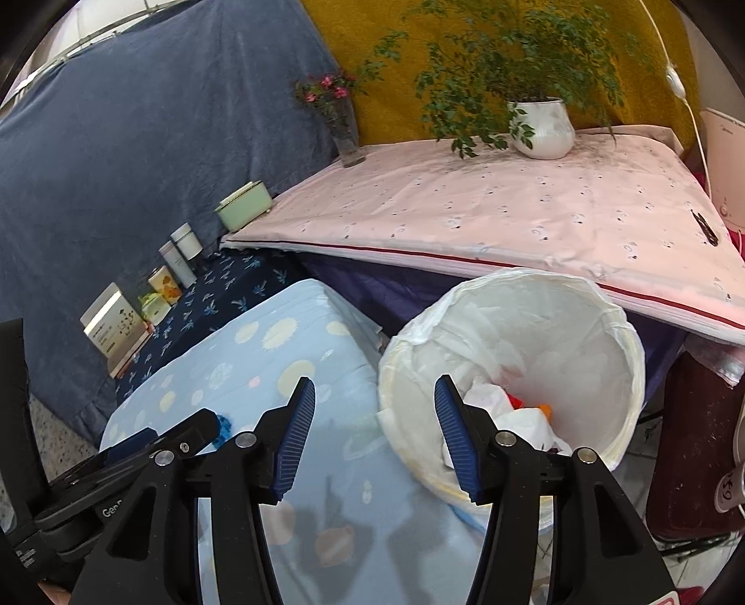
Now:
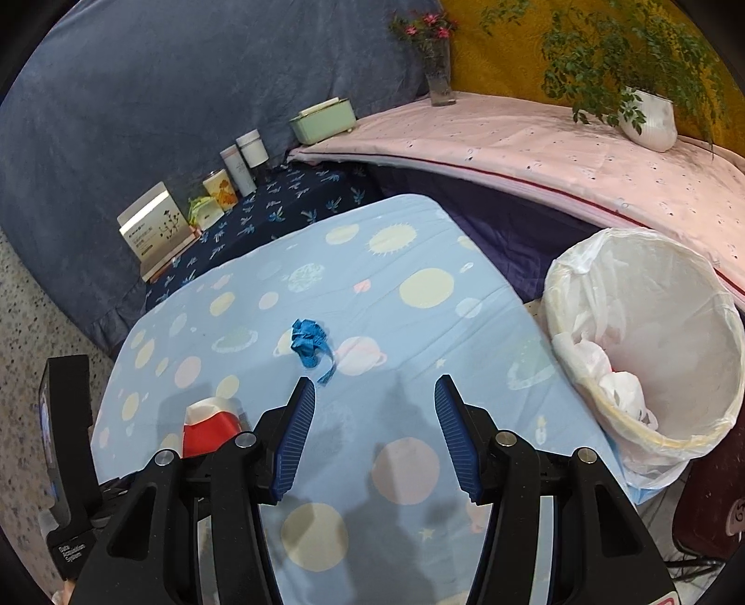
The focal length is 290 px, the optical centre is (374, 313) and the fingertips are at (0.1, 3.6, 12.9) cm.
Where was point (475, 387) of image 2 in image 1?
[319, 460]
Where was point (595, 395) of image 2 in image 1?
[410, 464]
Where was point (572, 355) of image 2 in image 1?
[388, 430]
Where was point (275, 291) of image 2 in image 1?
[201, 389]
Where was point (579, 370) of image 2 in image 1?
[392, 443]
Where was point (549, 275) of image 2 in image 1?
[386, 353]
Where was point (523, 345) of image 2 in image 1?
[359, 422]
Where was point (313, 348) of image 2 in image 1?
[221, 437]
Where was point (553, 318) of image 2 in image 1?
[379, 397]
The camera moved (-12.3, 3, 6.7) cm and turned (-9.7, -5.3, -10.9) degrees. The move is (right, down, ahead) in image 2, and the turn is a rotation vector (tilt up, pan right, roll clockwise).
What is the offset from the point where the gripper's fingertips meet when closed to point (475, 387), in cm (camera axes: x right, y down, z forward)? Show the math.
In image 1: (319, 460)
Lens distortion: too large to triangulate
Depth ~ 19.9 cm
Right of the camera ~ 7.4 cm
Down from the camera ~ 5.5 cm
From the fingertips = (right, down, depth) - fingertips = (7.4, 5.5, 19.9) - (0.1, 3.6, 12.9) = (7.3, 1.9, 7.0) cm
Would closing now pinch that exact spot? no
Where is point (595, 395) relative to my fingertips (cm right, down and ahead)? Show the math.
In image 1: (410, 464)
Lens distortion: too large to triangulate
Depth ~ 14.7 cm
Right of the camera ~ 14.9 cm
Down from the camera ~ 5.6 cm
From the fingertips = (right, down, depth) - fingertips = (14.9, 5.6, 14.7) - (0.1, 3.6, 12.9) = (14.8, 2.0, 1.8) cm
Would closing now pinch that exact spot? no
